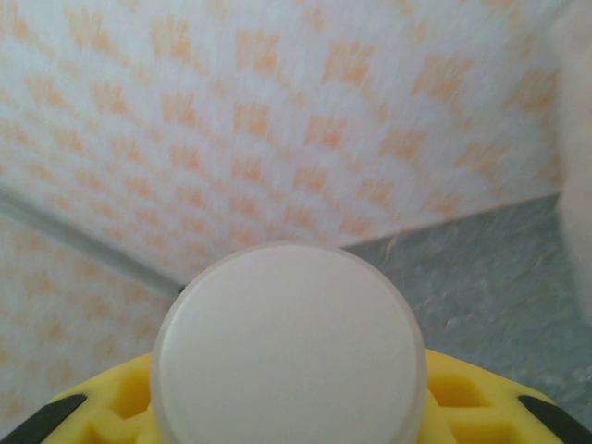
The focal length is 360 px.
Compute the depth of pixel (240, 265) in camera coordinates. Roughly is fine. 6 centimetres
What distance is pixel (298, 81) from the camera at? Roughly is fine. 39 centimetres
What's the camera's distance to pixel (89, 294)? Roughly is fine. 80 centimetres
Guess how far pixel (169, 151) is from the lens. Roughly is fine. 53 centimetres
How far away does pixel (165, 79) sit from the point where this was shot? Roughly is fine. 42 centimetres
